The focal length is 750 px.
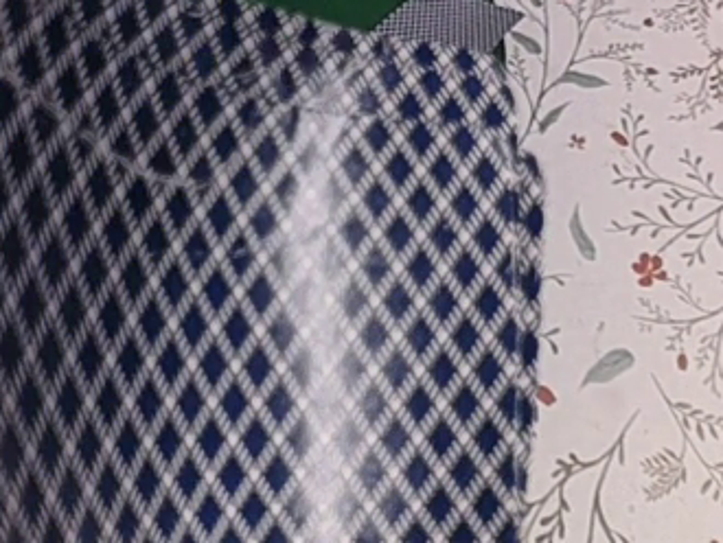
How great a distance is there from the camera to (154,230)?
5.7cm

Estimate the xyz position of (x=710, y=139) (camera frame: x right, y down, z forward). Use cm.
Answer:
(19.8, -7.0, 38.7)

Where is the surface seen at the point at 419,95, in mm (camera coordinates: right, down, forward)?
(6, -16, 68)

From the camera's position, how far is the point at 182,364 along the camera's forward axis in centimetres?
5.7

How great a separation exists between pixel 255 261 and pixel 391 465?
0.068 ft

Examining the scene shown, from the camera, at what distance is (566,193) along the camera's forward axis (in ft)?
1.20

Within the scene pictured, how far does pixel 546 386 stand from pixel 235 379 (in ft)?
0.92

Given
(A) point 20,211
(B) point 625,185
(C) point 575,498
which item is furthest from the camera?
(B) point 625,185

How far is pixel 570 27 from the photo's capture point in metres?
0.42

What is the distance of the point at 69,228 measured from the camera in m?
0.05

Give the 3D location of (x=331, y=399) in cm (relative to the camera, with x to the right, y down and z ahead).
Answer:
(-0.2, 1.1, 6.1)

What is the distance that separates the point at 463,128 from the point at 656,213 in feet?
1.07

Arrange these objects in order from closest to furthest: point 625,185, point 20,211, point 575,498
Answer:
point 20,211, point 575,498, point 625,185

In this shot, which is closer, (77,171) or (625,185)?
(77,171)

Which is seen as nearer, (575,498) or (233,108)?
(233,108)

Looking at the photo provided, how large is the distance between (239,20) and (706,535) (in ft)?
1.01

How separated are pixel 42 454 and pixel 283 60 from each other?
0.128 ft

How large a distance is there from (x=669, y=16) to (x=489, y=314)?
1.449ft

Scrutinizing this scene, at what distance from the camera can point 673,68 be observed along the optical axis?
411 mm

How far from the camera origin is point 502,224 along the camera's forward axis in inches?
2.73

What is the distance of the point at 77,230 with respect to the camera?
0.05 meters

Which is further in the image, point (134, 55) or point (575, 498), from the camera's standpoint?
point (575, 498)

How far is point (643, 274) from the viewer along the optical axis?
0.35m
